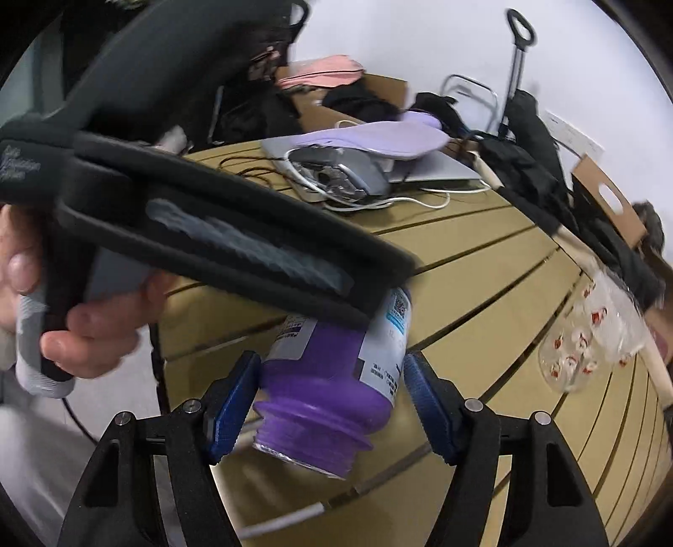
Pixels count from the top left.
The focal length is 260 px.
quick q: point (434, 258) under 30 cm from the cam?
yep
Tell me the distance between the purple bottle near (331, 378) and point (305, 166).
22.0 cm
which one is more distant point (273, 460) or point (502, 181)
point (502, 181)
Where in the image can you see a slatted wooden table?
(483, 294)
